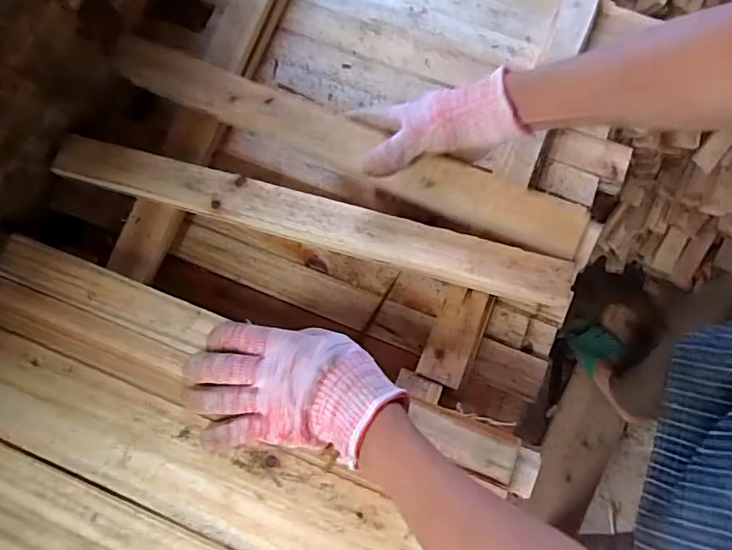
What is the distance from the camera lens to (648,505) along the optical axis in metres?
0.69

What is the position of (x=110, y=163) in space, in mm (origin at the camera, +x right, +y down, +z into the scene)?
(-247, -108, 508)

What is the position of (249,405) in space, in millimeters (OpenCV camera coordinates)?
(-95, 106, 425)

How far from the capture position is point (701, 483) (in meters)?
0.60

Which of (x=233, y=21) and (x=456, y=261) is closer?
(x=456, y=261)

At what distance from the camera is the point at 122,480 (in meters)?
0.43

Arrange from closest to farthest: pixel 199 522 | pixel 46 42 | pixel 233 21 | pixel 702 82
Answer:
pixel 702 82
pixel 199 522
pixel 46 42
pixel 233 21

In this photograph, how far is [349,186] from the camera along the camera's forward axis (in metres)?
0.55

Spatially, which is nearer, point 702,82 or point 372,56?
point 702,82

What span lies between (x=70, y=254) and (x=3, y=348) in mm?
99

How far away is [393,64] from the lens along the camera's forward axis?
58.7cm

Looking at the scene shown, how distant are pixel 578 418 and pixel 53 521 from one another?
1.02 metres

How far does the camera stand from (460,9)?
60.2 cm

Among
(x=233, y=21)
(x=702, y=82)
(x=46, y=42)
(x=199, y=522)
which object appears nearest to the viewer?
(x=702, y=82)

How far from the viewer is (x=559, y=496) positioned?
111.8cm

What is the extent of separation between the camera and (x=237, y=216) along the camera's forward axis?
48.9cm

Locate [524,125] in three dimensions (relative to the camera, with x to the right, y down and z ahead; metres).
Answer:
(0.135, -0.127, 0.444)

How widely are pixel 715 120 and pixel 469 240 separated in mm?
202

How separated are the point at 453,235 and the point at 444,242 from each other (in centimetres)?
1.0

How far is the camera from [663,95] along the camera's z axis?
0.36m

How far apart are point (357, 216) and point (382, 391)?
175mm

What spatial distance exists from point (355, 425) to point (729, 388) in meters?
0.51

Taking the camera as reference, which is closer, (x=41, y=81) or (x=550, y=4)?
(x=41, y=81)
